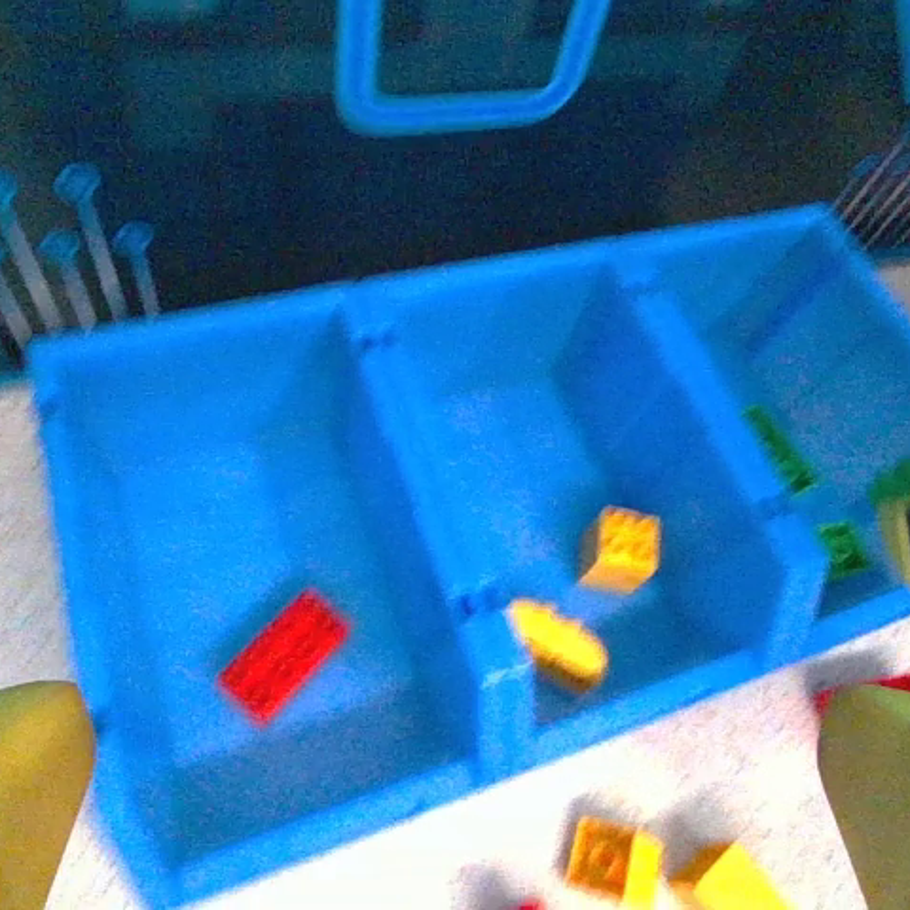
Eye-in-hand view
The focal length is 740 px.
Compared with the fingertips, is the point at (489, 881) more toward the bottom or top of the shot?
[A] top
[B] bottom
B

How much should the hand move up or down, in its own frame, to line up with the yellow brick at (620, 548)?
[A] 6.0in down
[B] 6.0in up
A

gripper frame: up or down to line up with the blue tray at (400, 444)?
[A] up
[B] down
B

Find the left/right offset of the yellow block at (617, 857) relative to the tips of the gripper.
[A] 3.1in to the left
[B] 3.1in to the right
B

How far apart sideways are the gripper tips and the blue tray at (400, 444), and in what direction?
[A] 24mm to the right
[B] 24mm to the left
B

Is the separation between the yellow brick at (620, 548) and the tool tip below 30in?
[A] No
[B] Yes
B

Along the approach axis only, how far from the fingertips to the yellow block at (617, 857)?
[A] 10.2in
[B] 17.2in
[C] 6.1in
C

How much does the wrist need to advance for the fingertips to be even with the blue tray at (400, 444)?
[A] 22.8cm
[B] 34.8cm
A

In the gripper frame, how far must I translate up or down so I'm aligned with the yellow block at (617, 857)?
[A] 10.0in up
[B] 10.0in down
B

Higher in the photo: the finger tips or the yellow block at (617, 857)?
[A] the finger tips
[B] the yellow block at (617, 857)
A

